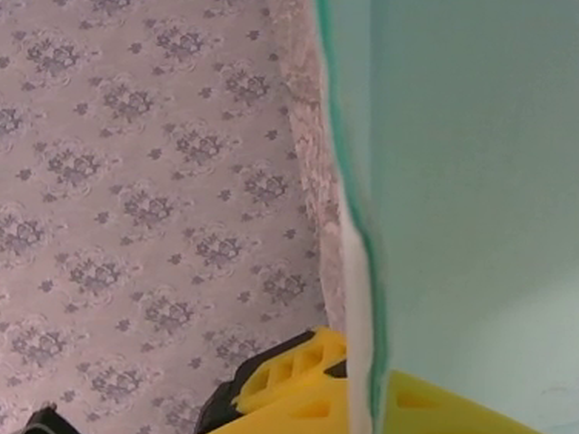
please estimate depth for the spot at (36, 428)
19 centimetres

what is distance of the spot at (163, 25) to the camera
66 centimetres

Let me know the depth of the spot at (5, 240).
64 centimetres

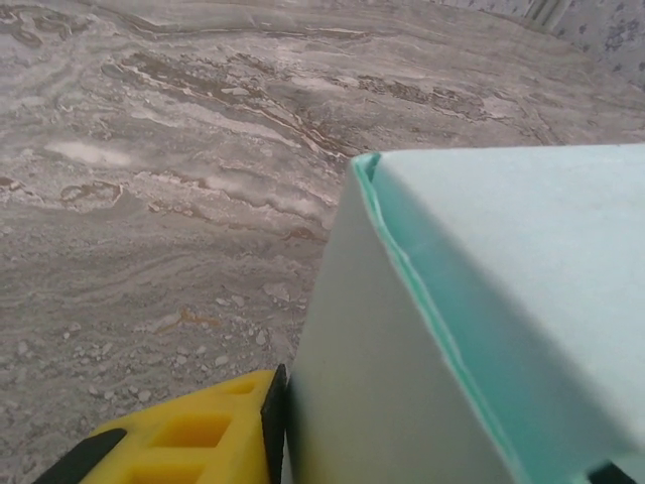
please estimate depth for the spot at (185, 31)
27 centimetres

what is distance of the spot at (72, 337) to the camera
12 centimetres

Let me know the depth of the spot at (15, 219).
14 centimetres

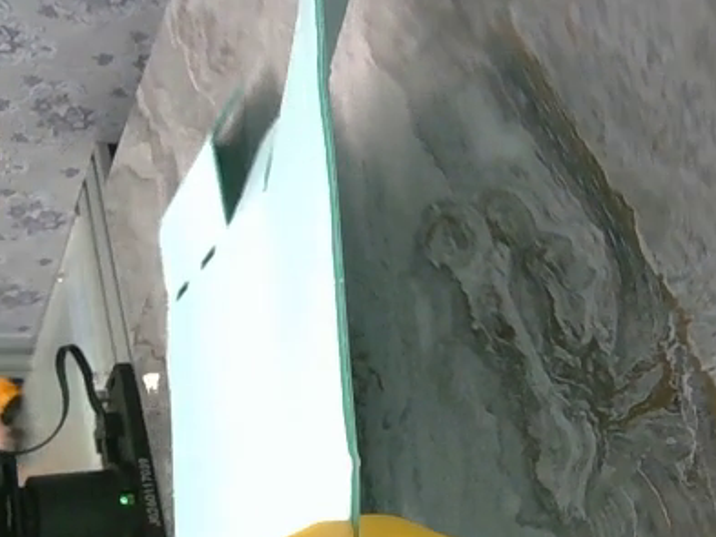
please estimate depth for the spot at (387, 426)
24 centimetres

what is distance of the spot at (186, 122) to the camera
42 centimetres

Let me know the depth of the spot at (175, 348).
37 centimetres

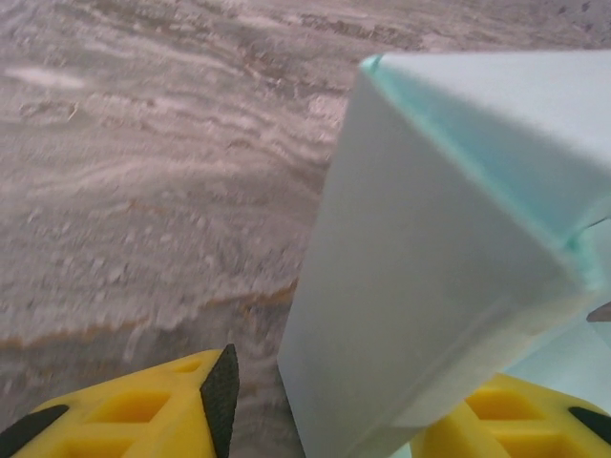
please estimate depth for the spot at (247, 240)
16 centimetres

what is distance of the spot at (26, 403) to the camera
10 centimetres

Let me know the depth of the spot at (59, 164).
15 centimetres

